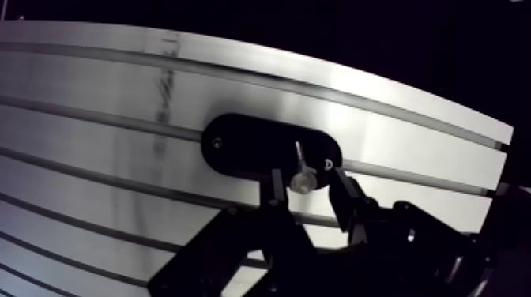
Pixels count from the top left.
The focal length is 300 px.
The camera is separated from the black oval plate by 0.214 m.
